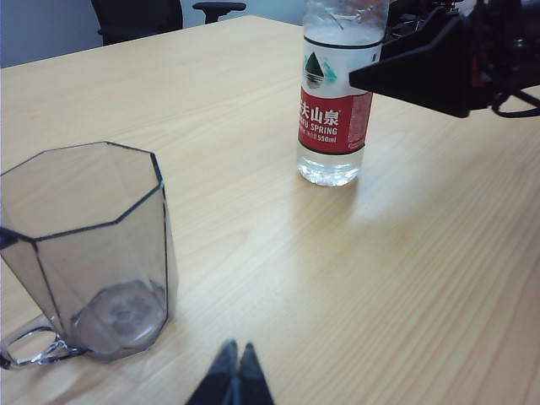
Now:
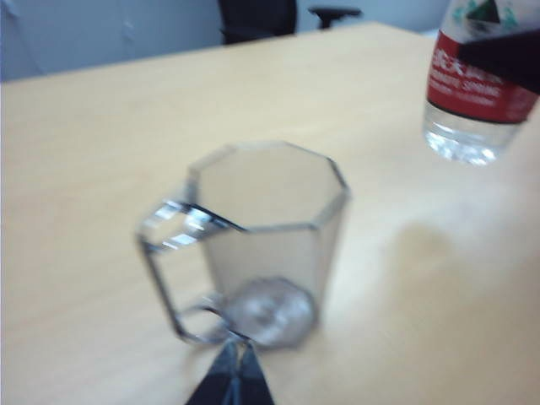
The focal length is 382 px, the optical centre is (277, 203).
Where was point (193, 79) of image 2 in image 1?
[53, 86]
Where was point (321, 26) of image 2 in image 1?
[207, 22]
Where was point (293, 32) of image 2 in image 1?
[179, 29]
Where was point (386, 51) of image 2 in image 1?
[260, 43]
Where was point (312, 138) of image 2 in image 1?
[181, 135]
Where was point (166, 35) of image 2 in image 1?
[40, 41]
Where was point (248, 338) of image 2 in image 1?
[91, 350]
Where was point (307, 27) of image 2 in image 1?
[194, 23]
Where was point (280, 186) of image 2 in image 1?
[107, 186]
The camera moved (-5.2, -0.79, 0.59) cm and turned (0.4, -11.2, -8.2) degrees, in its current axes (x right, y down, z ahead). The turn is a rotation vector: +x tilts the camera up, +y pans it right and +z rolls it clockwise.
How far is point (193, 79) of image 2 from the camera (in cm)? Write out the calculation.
Same point in image 1: (53, 86)
Lens distortion: small
Corrected for the turn = (53, 86) rotated by (-0.4, 11.2, 8.2) degrees = (161, 75)
Shift in x = 161 - 193 = -32 px
Pixels from centre = 161 - 277 = -116 px
Depth = (focal length * move right - pixels from centre * move ahead) / shift = (382 * (-5.2) - (-116) * 0.59) / (-32) = (-1986.4 - (-68.44)) / (-32) = -1917.96 / (-32) = 59.9 cm
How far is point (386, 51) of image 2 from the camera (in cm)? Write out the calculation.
Same point in image 1: (260, 43)
Lens distortion: small
Corrected for the turn = (260, 43) rotated by (-0.4, 11.2, 8.2) degrees = (358, 48)
Shift in x = 358 - 386 = -28 px
Pixels from centre = 358 - 277 = 81 px
Depth = (focal length * move right - pixels from centre * move ahead) / shift = (382 * (-5.2) - 81 * 0.59) / (-28) = (-1986.4 - 47.79) / (-28) = -2034.19 / (-28) = 72.6 cm
